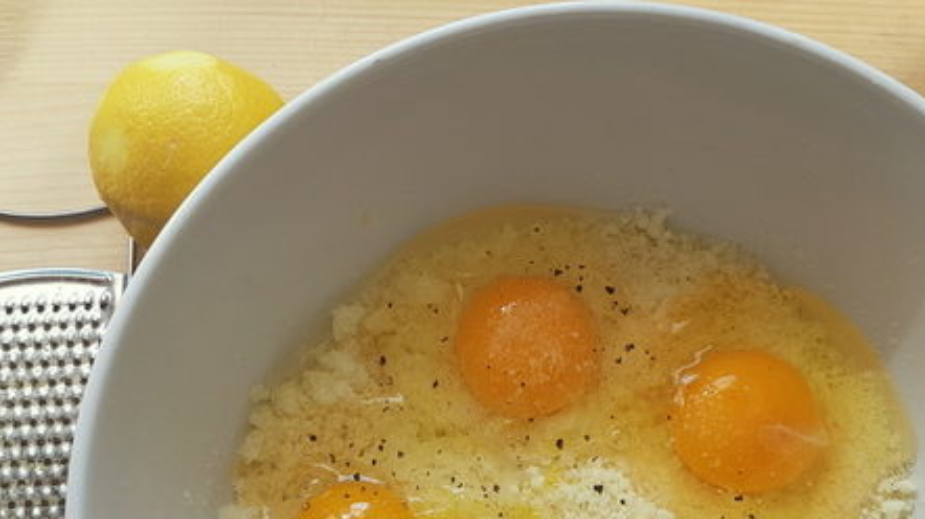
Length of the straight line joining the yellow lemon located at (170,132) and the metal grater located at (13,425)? 9.5 centimeters
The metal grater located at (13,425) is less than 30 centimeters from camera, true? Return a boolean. false
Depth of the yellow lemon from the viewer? 48.3 centimeters
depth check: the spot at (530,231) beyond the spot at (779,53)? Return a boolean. true
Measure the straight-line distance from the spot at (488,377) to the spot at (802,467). 9.4 centimeters
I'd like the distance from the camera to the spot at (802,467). 51.2 centimeters
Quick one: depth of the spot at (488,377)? 51.6 centimeters
